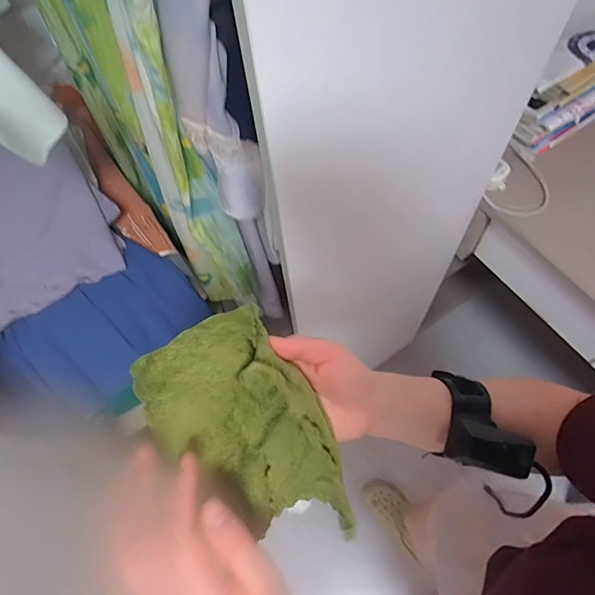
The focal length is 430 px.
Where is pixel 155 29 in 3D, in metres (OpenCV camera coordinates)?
(-0.118, -0.224, 0.362)

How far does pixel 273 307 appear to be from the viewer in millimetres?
930

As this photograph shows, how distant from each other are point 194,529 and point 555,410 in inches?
11.99

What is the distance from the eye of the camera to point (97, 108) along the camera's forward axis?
0.69m

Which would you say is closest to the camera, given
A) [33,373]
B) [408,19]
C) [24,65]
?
[33,373]

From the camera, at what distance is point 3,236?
0.57 m

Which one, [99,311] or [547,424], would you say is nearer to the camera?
[547,424]

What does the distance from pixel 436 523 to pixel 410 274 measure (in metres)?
0.61

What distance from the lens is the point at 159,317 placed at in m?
0.65

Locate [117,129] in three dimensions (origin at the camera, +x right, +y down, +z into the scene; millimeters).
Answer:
(-296, -276, 713)

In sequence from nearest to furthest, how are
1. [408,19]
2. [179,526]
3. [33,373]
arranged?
[179,526] < [33,373] < [408,19]

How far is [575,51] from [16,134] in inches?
36.12

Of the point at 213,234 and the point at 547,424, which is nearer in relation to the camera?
the point at 547,424

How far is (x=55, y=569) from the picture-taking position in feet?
1.49

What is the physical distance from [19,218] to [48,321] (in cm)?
14.6

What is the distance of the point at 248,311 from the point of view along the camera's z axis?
0.30 meters

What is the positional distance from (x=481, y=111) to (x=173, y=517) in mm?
763

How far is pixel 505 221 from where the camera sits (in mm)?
774

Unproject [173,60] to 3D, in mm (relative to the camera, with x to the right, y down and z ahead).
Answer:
(-117, -224, 411)

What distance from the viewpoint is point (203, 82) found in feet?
1.39

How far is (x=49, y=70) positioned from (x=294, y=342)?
68.5cm

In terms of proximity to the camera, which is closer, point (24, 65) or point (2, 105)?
point (2, 105)

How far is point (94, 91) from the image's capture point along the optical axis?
2.163 feet
